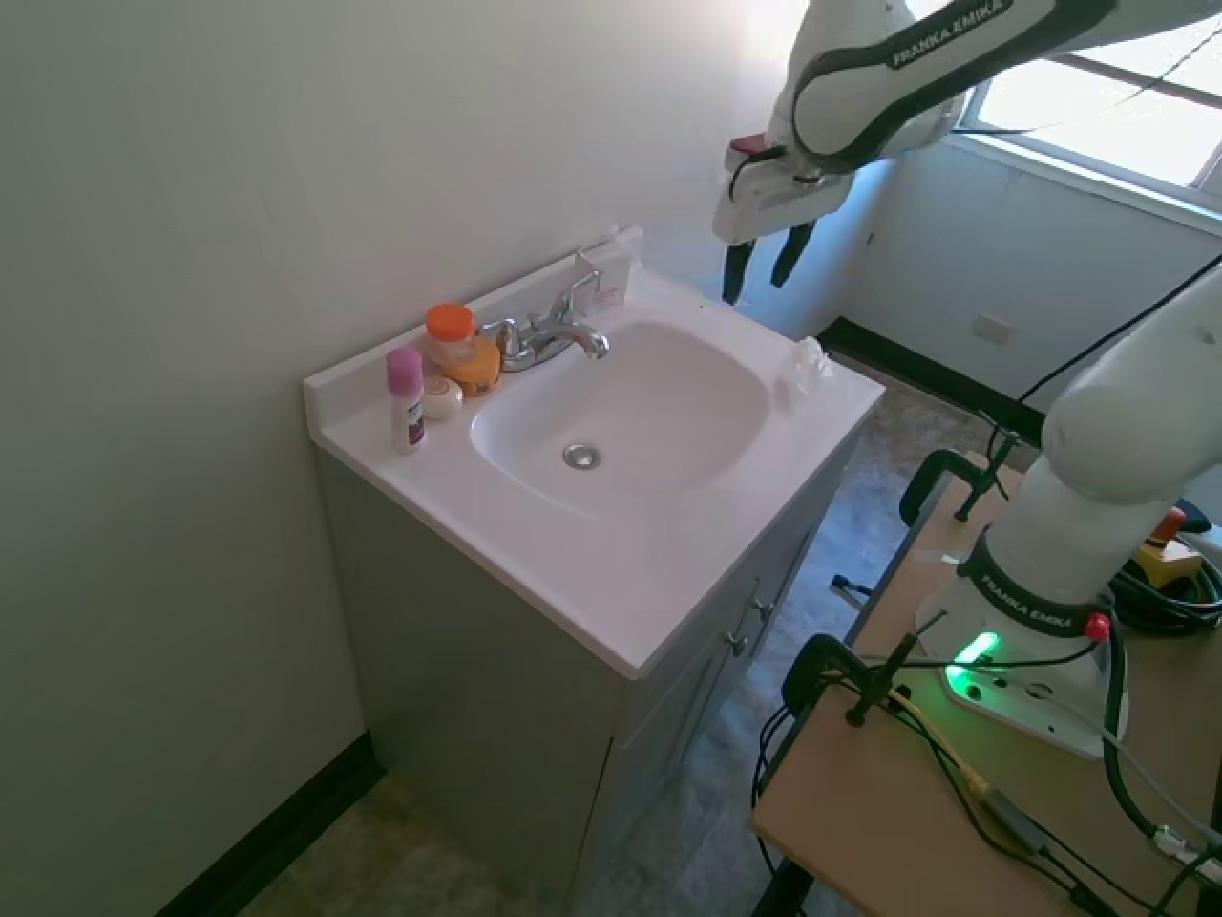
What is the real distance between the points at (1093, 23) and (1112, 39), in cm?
3.4
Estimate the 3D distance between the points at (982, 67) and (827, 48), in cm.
18.8
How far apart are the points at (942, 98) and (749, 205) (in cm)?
23.0
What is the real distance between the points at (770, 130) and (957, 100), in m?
0.183
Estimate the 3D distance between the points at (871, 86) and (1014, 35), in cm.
10.5
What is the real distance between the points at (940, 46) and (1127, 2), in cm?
11.7
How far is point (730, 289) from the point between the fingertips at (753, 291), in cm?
5.4
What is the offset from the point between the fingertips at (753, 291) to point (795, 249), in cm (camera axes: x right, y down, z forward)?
4.6, -4.6, -2.5
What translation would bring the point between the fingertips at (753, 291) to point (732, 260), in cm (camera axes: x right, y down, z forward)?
-3.7, -2.0, -6.9
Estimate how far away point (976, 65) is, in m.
0.557
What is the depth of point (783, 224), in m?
0.847
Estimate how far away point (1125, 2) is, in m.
0.504
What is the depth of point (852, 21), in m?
0.682
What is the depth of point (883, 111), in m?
0.609
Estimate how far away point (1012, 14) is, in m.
0.531
